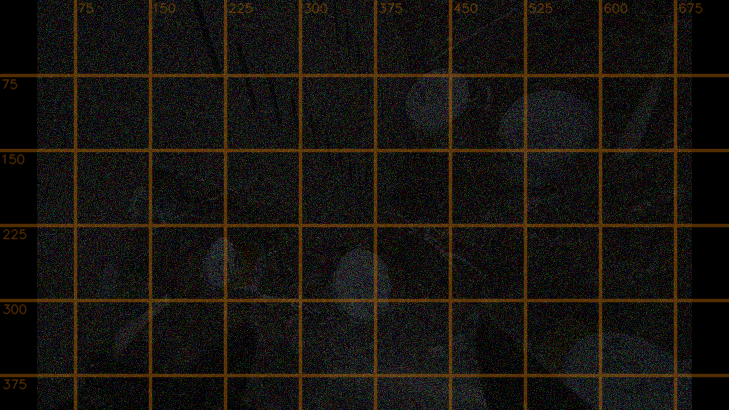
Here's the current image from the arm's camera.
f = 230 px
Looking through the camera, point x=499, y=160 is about 268 millimeters away.
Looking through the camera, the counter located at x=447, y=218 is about 298 millimeters away.
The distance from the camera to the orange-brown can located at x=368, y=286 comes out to 257 millimeters.
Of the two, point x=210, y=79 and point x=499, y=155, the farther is point x=499, y=155.
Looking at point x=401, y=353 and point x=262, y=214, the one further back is point x=262, y=214.
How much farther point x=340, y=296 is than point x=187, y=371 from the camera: 201 millimeters.
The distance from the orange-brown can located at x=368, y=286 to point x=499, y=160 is 202 millimeters.
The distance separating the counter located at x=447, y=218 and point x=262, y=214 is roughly 333 millimeters.
